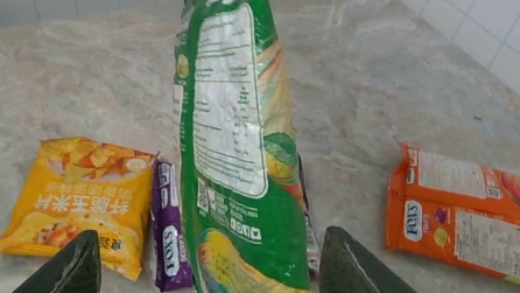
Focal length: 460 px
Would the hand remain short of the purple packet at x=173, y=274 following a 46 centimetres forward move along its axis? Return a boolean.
False
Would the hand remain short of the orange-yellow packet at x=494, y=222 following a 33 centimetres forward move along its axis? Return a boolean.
False
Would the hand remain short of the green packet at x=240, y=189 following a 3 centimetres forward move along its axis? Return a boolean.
True
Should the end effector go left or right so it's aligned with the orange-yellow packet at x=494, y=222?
Right.
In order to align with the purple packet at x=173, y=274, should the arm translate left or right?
Left.
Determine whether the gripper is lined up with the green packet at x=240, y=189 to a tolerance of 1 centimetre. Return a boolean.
False
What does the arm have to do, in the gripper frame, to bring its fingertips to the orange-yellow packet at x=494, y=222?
Right: 27.1 centimetres, down: 23.0 centimetres, forward: 26.0 centimetres.
